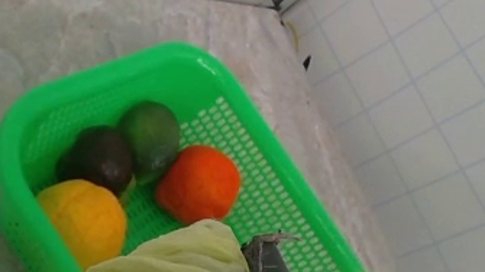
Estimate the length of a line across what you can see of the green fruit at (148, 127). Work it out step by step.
Real span ≈ 6.5 cm
Opposite edges: (140, 103), (165, 171)
Apparent span = √((165 − 140)² + (171 − 103)²) = 72 px
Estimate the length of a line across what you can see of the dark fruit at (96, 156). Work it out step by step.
Real span ≈ 5.3 cm
Opposite edges: (68, 150), (133, 165)
Apparent span = √((133 − 68)² + (165 − 150)²) = 67 px
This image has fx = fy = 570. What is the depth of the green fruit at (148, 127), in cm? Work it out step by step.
Depth = focal length × real span ÷ apparent span = 570 × 6.5 ÷ 72 = 51.5 cm
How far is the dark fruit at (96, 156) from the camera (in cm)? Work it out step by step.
Depth = focal length × real span ÷ apparent span = 570 × 5.3 ÷ 67 = 45.1 cm
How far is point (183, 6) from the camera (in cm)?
73.4
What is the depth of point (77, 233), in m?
0.39
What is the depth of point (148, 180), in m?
0.50
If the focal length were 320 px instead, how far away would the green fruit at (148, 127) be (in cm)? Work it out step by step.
Depth = focal length × real span ÷ apparent span = 320 × 6.5 ÷ 72 = 28.9 cm
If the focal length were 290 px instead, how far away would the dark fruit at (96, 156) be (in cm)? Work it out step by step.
Depth = focal length × real span ÷ apparent span = 290 × 5.3 ÷ 67 = 22.9 cm
